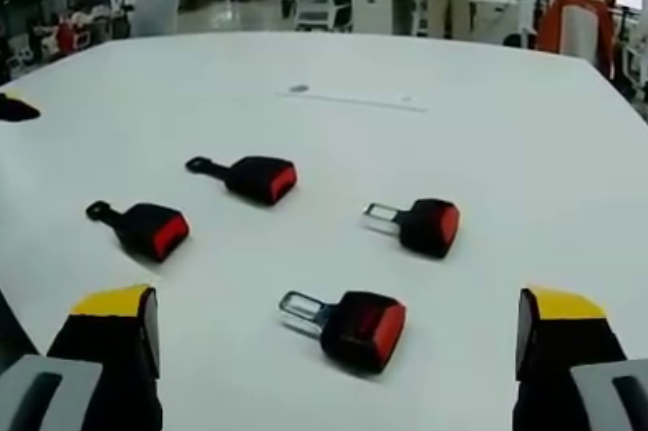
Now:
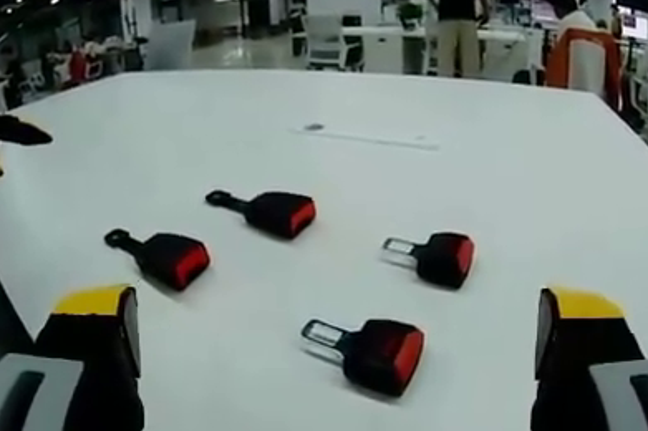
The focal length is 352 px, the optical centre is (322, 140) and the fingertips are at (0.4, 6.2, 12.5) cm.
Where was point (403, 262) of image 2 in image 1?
[385, 229]
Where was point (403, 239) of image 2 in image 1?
[386, 205]
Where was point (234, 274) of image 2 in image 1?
[213, 243]
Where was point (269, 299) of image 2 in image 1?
[247, 268]
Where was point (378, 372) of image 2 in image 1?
[357, 347]
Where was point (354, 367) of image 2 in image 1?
[332, 342]
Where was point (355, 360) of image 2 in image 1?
[333, 334]
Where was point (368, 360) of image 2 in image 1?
[347, 335]
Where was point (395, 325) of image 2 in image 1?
[375, 298]
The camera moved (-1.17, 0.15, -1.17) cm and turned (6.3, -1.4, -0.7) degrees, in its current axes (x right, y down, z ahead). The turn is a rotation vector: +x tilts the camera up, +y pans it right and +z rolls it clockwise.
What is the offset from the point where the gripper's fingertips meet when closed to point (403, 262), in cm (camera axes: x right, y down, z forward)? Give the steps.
In image 1: (385, 229)
Lens distortion: too large to triangulate
Estimated depth ≈ 32.0 cm
Right of the camera ≈ 7.9 cm
Down from the camera ≈ 11.9 cm
Offset = (right, down, depth) - fingertips = (7.9, 11.9, 32.0) - (0.4, 6.2, 12.5) = (7.5, 5.7, 19.5) cm
If I closed now, would that point be between the fingertips? no
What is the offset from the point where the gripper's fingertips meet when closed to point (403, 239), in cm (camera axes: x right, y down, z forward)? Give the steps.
In image 1: (386, 205)
Lens distortion: small
Without the rotation = (386, 205) rotated by (-6.3, 1.4, 0.7) degrees = (396, 247)
Parallax in y = 247 - 239 = 8 px, too small to triangulate
Estimated depth ≈ 35.6 cm
Right of the camera ≈ 8.6 cm
Down from the camera ≈ 10.6 cm
Offset = (right, down, depth) - fingertips = (8.6, 10.6, 35.6) - (0.4, 6.2, 12.5) = (8.2, 4.4, 23.1) cm
If I closed now, would that point be between the fingertips? no
